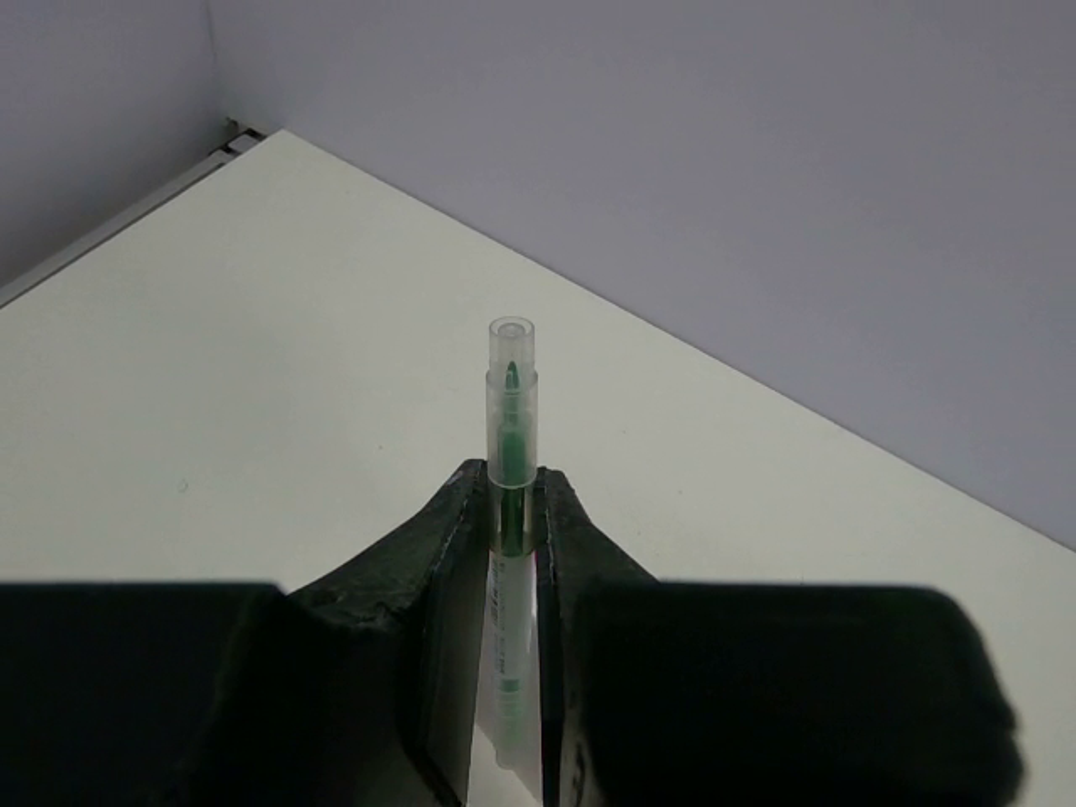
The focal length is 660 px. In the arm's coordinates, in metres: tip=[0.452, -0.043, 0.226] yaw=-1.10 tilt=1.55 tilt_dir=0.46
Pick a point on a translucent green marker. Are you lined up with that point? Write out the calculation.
Translucent green marker: pixel (506, 550)
Spot straight below the gripper: (391, 710)
Gap right in the image: about -0.001 m
Gap up in the image: about -0.018 m (measured parallel to the ground, though from here the point appears above the landing spot)
Image right, in the arm's axes = (cos(yaw), sin(yaw)) = (cos(-1.10), sin(-1.10)) = (0.454, -0.891)
Image up, in the arm's axes = (-sin(yaw), cos(yaw)) = (0.891, 0.454)
Move = gap right * image right + gap up * image up = -0.001 * (0.454, -0.891) + (-0.018) * (0.891, 0.454) = (-0.016, -0.007) m
Target = tip + move = (0.452, -0.043) + (-0.016, -0.007) = (0.436, -0.050) m
Distance to move = sqrt((-0.016)^2 + (-0.007)^2) = 0.017 m
Lined up (within 0.02 m)? 0.017 < 0.02, so yes
